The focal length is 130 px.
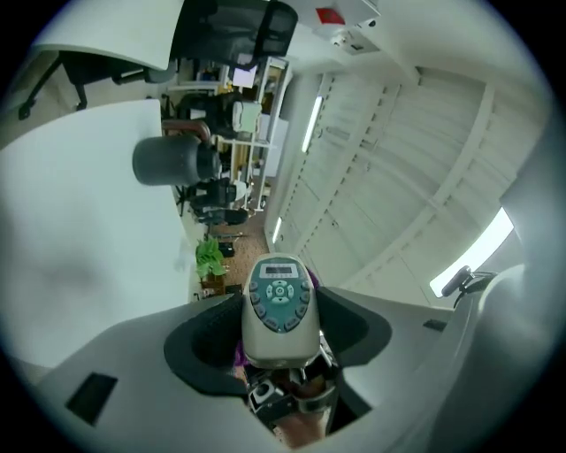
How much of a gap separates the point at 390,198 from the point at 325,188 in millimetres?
1261

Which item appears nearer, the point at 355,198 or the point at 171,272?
the point at 171,272

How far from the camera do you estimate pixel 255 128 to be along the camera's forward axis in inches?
47.50

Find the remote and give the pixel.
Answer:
(279, 305)

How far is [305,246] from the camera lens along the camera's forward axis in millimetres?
3704

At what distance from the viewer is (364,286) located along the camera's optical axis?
186.7cm

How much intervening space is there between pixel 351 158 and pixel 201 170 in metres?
2.475

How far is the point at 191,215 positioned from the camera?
298.5cm

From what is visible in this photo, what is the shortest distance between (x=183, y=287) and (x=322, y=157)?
10.814ft

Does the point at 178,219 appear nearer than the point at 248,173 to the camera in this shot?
Yes

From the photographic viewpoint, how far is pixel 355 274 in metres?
1.954

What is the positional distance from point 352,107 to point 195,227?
15.133 feet

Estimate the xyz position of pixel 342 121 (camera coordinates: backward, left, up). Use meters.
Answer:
(-2.123, -1.224, 2.024)

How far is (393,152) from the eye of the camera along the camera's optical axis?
4.474 ft

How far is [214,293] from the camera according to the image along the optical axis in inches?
131.45

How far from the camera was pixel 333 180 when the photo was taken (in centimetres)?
236.0

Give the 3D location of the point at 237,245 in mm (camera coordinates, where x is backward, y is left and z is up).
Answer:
(-5053, 1704, -861)

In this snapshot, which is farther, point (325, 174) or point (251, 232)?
point (251, 232)
